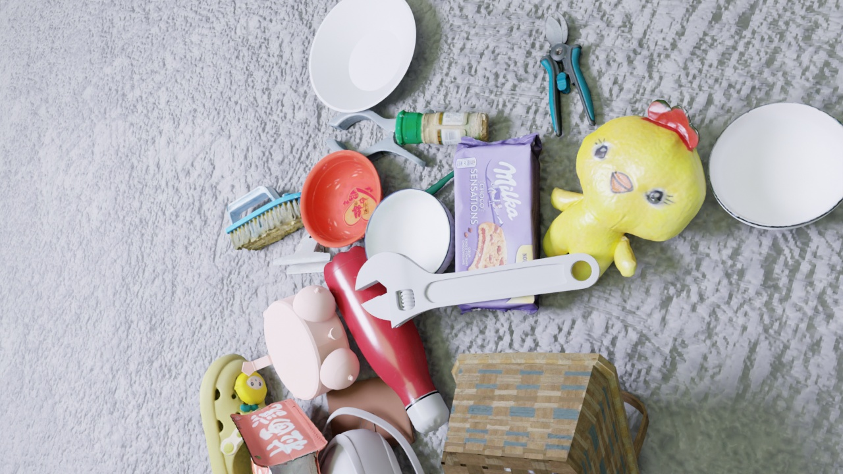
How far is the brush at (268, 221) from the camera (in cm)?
86.5
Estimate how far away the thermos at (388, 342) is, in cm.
72.9
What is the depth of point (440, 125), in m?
0.713
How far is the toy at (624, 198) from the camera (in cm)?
61.2
